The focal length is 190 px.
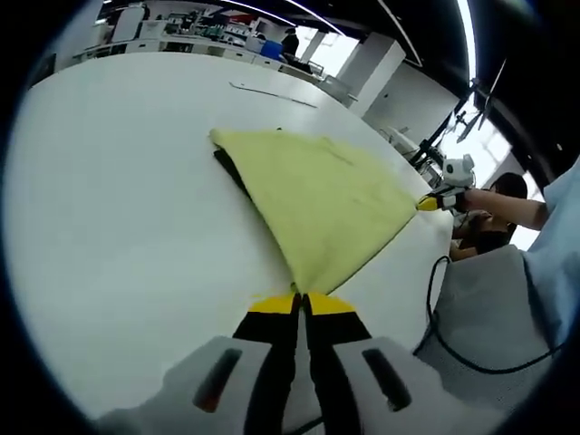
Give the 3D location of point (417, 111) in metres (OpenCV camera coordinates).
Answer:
(3.010, -2.591, 3.667)

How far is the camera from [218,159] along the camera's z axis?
17.6cm

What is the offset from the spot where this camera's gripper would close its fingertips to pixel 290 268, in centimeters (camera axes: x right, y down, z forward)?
(-0.4, -1.0, 1.0)

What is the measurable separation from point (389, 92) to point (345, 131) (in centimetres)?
521.7

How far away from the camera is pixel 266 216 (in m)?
0.152

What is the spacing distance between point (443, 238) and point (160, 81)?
0.728 meters

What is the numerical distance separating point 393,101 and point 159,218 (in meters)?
5.586

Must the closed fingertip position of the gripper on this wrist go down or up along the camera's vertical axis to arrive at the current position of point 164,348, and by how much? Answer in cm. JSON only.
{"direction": "down", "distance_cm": 2.1}

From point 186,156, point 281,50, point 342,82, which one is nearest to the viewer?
point 186,156

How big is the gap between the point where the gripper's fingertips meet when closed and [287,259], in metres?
0.022

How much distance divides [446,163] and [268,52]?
8.526 feet

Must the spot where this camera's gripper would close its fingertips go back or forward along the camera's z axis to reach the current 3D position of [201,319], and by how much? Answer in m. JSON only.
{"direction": "back", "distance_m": 0.039}

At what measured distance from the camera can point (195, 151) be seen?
168 mm

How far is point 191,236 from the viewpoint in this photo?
4.52 inches

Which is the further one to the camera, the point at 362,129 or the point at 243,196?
the point at 362,129

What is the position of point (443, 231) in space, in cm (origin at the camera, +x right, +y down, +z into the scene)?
(37.9, 4.9, 39.5)

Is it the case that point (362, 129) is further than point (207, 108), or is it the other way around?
point (362, 129)

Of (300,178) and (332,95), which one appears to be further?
(332,95)

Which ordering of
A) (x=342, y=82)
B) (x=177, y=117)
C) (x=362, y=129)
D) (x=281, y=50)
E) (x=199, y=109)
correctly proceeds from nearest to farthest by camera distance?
(x=177, y=117), (x=199, y=109), (x=362, y=129), (x=281, y=50), (x=342, y=82)

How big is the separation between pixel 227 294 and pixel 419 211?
412mm

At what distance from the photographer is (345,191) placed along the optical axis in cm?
23.7

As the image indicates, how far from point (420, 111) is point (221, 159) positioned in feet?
17.355

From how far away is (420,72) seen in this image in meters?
3.247

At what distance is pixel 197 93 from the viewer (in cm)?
26.3

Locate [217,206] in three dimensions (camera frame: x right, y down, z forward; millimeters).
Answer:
(-64, -5, 141)

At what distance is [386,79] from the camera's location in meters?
3.445

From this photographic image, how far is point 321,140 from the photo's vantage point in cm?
32.3
